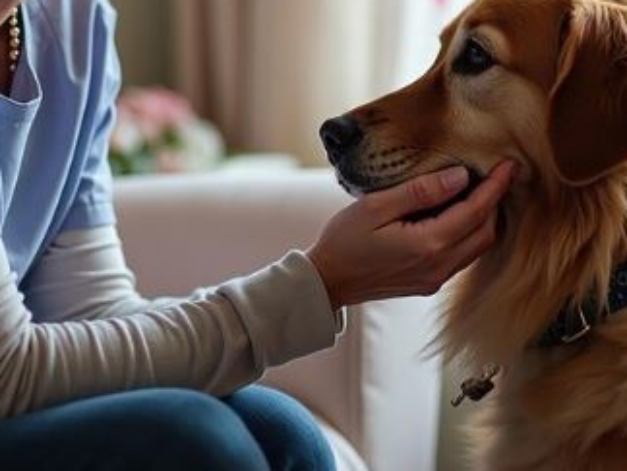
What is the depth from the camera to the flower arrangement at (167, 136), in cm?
247.7
